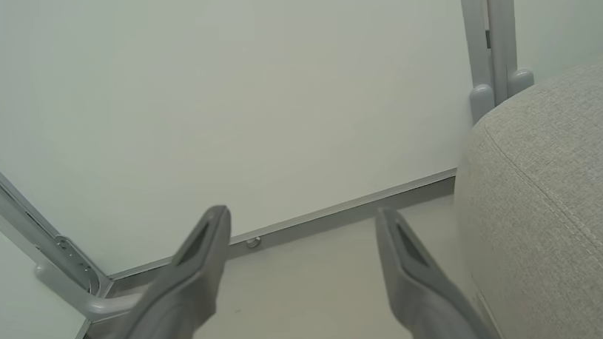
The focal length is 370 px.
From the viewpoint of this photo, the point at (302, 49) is 26 inches away.
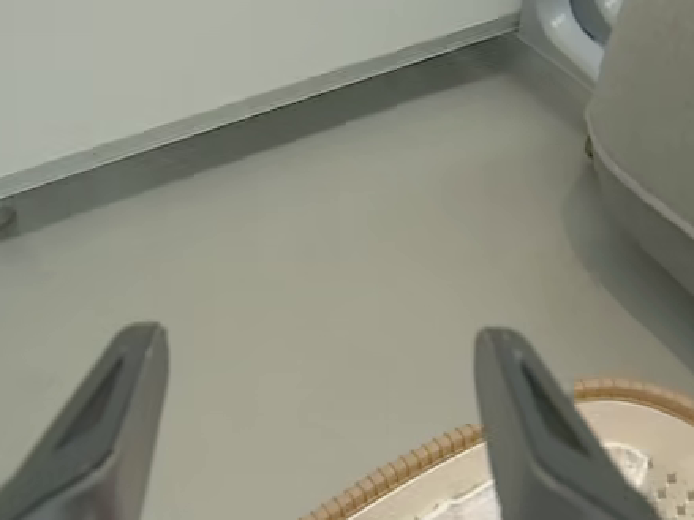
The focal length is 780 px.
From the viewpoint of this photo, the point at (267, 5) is 28 inches away.
